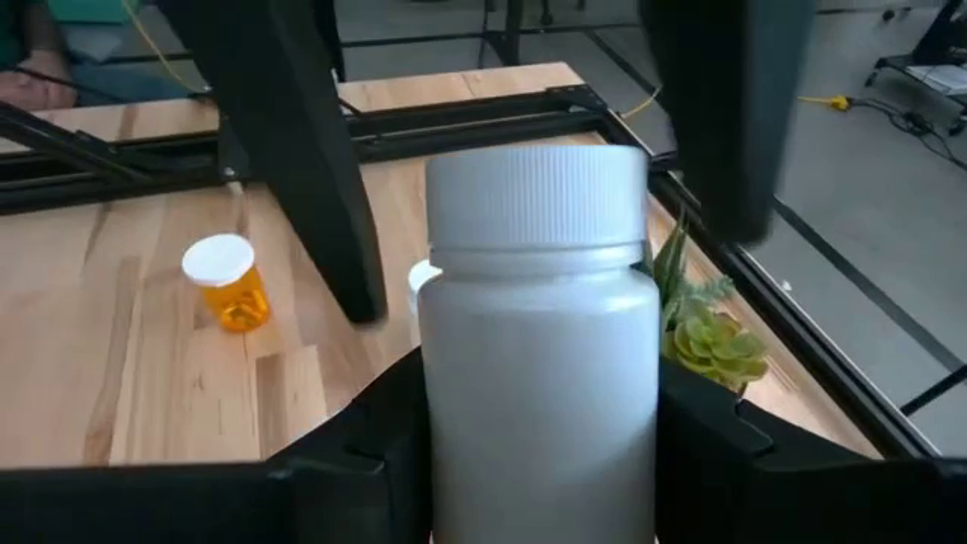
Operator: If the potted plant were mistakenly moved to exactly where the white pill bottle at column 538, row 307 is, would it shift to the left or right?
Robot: left
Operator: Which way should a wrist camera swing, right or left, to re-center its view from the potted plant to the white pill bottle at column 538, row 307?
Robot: left
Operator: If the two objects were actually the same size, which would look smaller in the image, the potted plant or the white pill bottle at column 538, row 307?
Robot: the potted plant
